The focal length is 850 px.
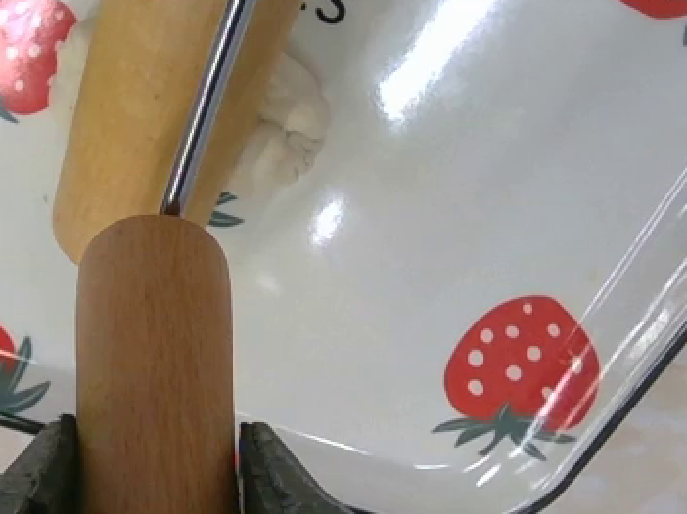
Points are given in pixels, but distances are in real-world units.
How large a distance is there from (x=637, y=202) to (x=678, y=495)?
12.8 centimetres

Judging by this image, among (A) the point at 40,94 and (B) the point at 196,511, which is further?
(A) the point at 40,94

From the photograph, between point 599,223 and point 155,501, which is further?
point 599,223

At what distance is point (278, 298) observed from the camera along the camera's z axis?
265 millimetres

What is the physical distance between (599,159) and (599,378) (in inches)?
3.17

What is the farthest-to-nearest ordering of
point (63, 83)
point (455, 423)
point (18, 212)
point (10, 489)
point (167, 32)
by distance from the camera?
point (455, 423)
point (18, 212)
point (63, 83)
point (167, 32)
point (10, 489)

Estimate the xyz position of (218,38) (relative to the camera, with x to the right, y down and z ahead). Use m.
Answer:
(-0.024, -0.041, 0.159)

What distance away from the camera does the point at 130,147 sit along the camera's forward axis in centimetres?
17.9

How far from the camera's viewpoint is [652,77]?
233 mm

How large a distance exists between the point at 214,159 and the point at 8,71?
7.4cm

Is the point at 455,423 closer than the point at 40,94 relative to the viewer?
No

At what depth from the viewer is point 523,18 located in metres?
0.221

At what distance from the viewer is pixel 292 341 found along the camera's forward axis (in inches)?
10.79

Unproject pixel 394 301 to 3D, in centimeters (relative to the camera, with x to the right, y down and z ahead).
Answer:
(1.4, 1.4, 26.7)

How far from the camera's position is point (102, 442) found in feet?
0.396

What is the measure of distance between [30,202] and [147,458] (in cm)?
14.6

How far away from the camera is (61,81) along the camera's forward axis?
0.220 meters

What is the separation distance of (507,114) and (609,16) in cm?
3.2

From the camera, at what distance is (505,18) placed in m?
0.221

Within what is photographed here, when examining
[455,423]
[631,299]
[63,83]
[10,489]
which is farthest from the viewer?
[455,423]

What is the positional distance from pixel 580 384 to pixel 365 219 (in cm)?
9.6

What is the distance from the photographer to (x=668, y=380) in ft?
0.961

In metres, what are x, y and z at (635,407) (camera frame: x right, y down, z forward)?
(0.094, 0.051, 0.299)
